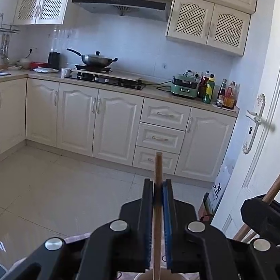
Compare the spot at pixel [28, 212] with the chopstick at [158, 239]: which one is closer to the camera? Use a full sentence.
In the depth comparison of the spot at pixel [28, 212] and the chopstick at [158, 239], the closer one is the chopstick at [158, 239].
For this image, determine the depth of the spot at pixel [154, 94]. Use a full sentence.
The z-distance from the camera to the spot at pixel [154, 94] is 1.74 meters.
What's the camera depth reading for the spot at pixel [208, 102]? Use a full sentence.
The z-distance from the camera to the spot at pixel [208, 102] is 1.81 meters.
